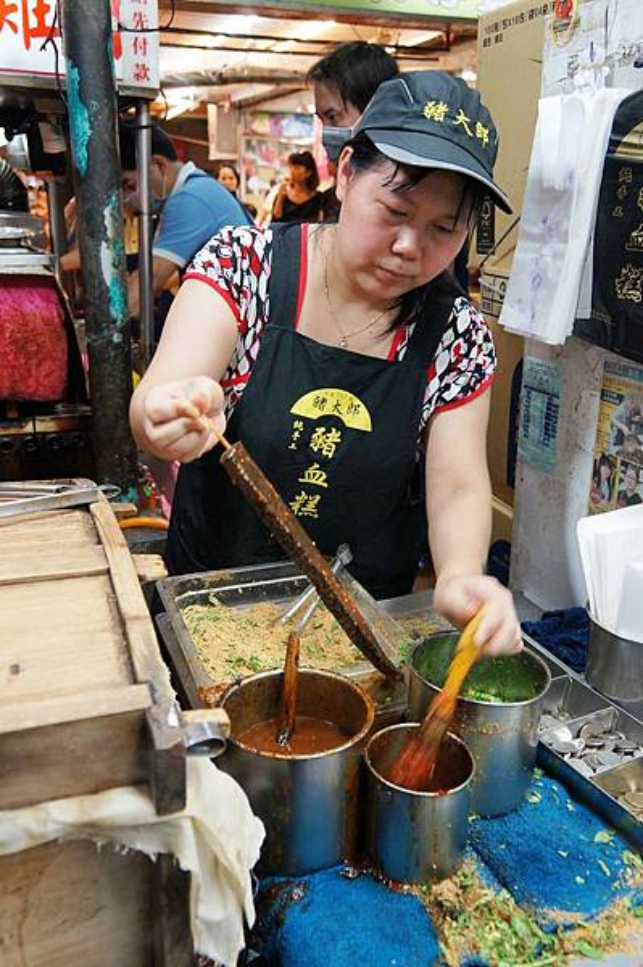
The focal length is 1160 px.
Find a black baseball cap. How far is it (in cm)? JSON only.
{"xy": [434, 126], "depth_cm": 120.6}
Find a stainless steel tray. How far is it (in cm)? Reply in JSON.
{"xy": [247, 595], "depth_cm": 133.2}
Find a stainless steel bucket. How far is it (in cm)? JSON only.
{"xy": [300, 780], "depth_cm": 96.6}
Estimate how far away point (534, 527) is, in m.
1.851
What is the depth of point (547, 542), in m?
1.814
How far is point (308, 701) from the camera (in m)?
1.100
